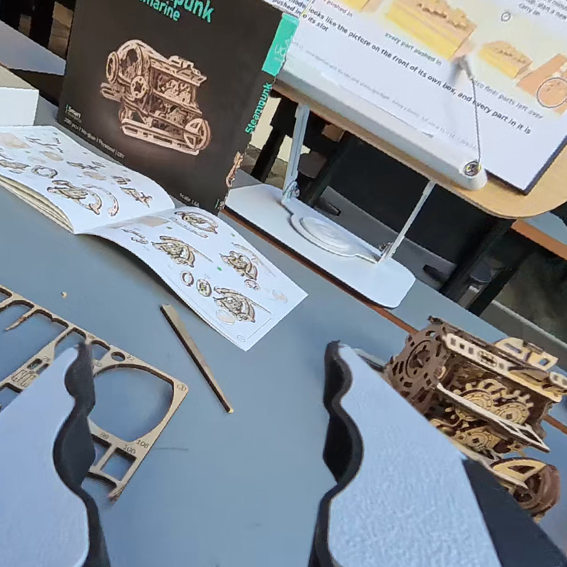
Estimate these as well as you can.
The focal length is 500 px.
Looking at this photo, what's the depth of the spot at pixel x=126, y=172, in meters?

0.472 meters.

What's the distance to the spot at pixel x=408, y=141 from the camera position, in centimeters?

45.9 centimeters.

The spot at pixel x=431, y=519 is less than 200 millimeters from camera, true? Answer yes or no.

Yes.

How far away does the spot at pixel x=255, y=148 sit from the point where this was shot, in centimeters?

387.8 centimeters.

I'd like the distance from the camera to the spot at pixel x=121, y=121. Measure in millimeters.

500 millimeters.

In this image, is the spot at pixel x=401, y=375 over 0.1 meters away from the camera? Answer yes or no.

Yes.

